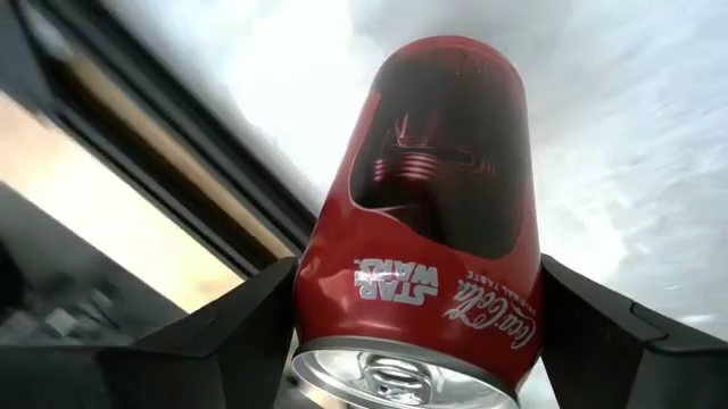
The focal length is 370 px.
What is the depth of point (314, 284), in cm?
8.4
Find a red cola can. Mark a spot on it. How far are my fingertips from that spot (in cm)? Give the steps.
Where the fingertips would meet: pixel (401, 272), depth ~ 11.0 cm
Red cola can: pixel (418, 294), depth ~ 7.4 cm
Forward = object depth - fingertip depth = 7.4 - 11.0 = -3.6 cm
Right of the fingertips ~ 0.0 cm
Down from the fingertips ~ -0.2 cm
Straight-line distance = sqrt(forward**2 + right**2 + down**2) = sqrt((-3.6)**2 + 0.0**2 + (-0.2)**2) = 3.6 cm
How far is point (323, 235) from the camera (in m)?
0.09
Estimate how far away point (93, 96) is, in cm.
20.4
